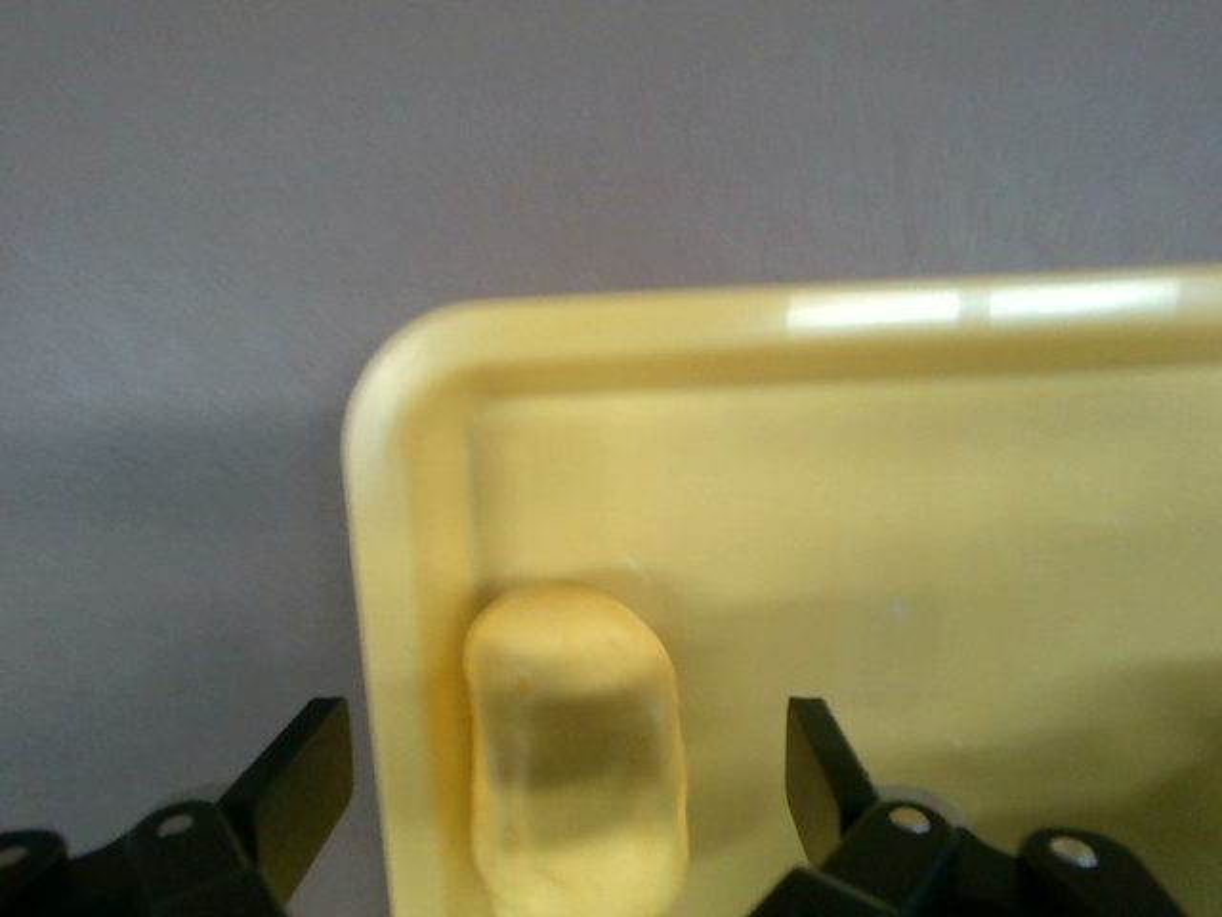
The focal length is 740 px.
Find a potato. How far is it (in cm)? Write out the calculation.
Pixel: (573, 747)
Edges: (472, 757), (684, 748)
Size in pixels = √((684 - 472)² + (757 - 748)²) = 212 px
Actual size ≈ 5.7 cm
Depth = focal length · actual size / size in pixels = 740 · 5.7 / 212 = 19.9 cm
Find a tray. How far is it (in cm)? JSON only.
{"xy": [919, 495], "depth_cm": 21.8}
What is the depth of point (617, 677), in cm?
18.8
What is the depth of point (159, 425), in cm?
22.0
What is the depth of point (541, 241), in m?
0.210
